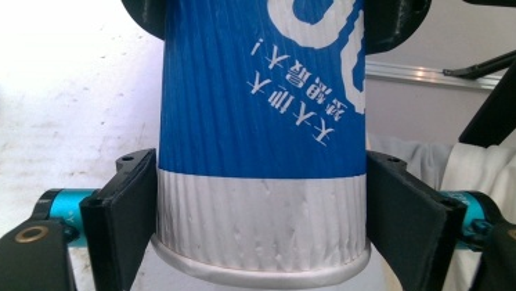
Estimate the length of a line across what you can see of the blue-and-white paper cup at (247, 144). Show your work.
True span ≈ 5.3 cm
Edge pixels: (161, 144), (364, 144)
Apparent span = 364 − 161 = 203 px
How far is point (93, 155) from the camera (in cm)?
21.9
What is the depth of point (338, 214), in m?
0.074
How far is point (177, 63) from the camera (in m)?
0.074
